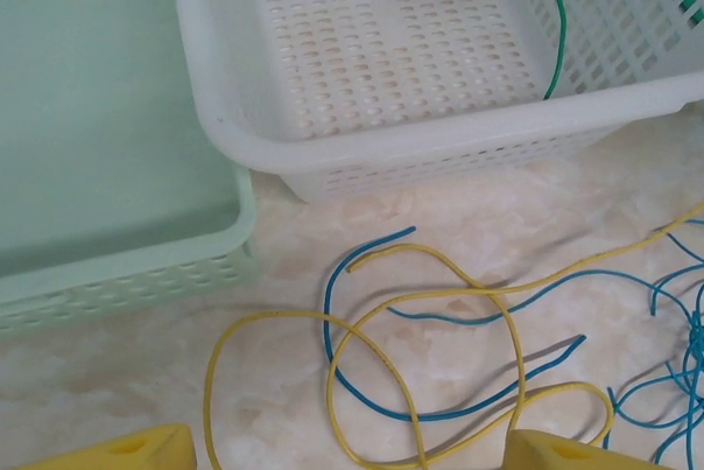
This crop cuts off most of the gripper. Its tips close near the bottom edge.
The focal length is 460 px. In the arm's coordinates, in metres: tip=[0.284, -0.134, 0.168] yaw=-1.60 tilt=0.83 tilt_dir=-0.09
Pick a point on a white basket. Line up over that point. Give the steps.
White basket: pixel (448, 130)
Going straight down, the gripper lands at: (330, 458)
Gap right in the picture: about 0.042 m
Gap up in the picture: about 0.121 m
Picture right, in the arm's axes = (cos(yaw), sin(yaw)) = (cos(-1.60), sin(-1.60)) = (-0.029, -1.000)
Picture up, in the arm's axes = (-sin(yaw), cos(yaw)) = (1.000, -0.029)
Move = gap right * picture right + gap up * picture up = 0.042 * (-0.029, -1.000) + 0.121 * (1.000, -0.029) = (0.120, -0.046) m
Target = tip + move = (0.284, -0.134) + (0.120, -0.046) = (0.404, -0.180) m
Length of the move = sqrt(0.120^2 + (-0.046)^2) = 0.129 m
Lined up before the move (within 0.02 m)? 0.129 >= 0.02, so no
